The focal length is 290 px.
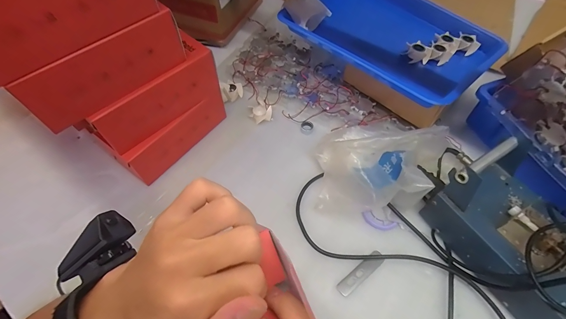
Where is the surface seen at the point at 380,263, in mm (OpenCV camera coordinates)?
(133, 142, 390)

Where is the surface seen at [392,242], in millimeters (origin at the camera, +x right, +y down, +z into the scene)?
(155, 118, 403)

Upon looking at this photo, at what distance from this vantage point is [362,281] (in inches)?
14.84

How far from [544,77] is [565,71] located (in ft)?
0.104

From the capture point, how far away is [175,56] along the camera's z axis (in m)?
0.378

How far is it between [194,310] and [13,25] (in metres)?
0.266

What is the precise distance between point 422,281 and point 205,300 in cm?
32.2

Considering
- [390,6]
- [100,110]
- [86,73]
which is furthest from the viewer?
[390,6]

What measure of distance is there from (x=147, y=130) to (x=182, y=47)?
12.4 centimetres

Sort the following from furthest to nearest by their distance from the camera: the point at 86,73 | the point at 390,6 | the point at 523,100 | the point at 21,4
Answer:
the point at 390,6 → the point at 523,100 → the point at 86,73 → the point at 21,4

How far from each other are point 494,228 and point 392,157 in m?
0.146

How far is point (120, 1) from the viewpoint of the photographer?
0.943 feet

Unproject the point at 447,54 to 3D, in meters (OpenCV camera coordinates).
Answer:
(0.272, -0.173, 0.471)

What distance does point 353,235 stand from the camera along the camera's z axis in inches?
16.30

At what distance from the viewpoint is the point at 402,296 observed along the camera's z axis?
364mm

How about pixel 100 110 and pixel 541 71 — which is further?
pixel 541 71

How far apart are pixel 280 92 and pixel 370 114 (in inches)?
6.81

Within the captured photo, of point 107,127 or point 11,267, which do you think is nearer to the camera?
point 107,127

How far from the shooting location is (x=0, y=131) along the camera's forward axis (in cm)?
50.2

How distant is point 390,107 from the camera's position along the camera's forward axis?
1.720 ft

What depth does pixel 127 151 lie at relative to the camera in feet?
1.315

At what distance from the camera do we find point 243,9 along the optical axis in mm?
662

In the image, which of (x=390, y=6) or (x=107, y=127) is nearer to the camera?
(x=107, y=127)
